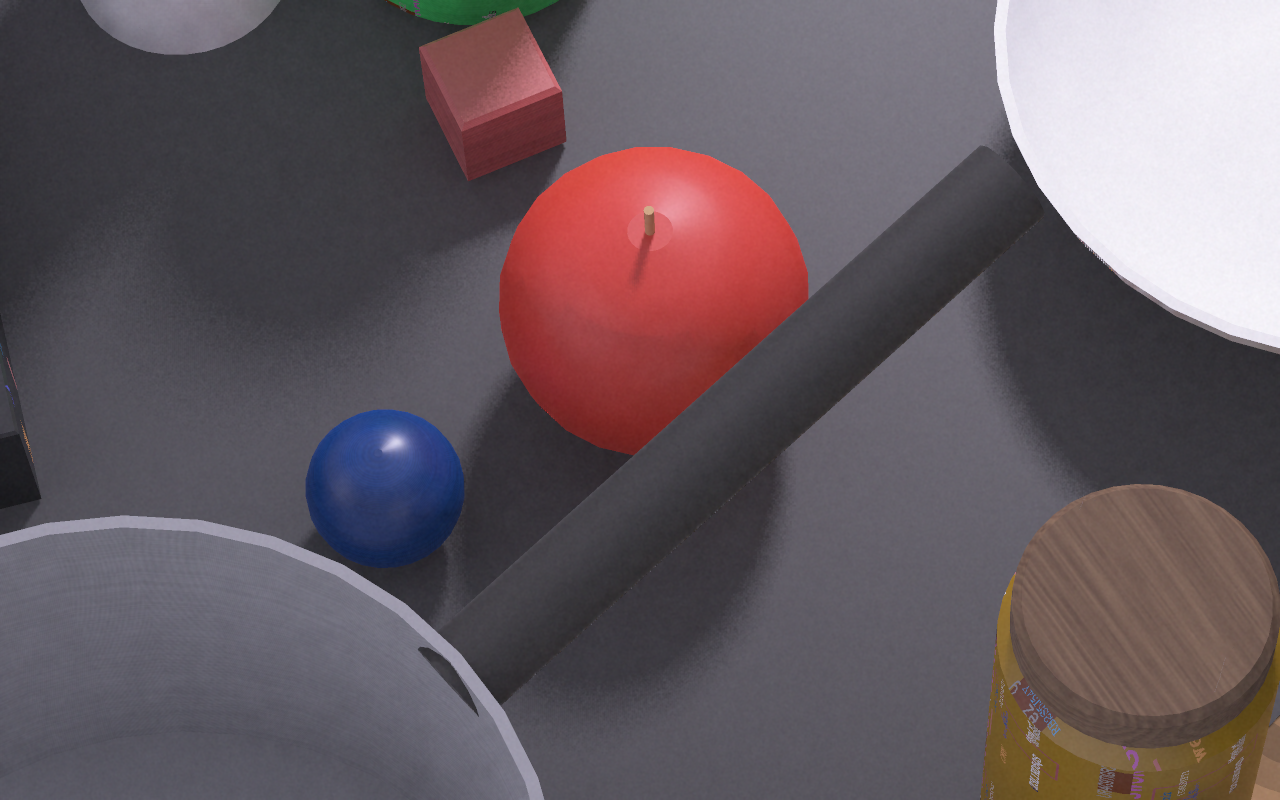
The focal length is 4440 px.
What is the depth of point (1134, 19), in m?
1.18
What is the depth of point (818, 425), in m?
1.14
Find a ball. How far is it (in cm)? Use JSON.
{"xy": [385, 488], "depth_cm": 109.1}
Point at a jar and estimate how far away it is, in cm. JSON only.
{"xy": [1134, 654], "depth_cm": 94.9}
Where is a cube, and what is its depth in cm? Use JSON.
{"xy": [493, 94], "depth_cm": 115.3}
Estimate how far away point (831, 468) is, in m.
1.13
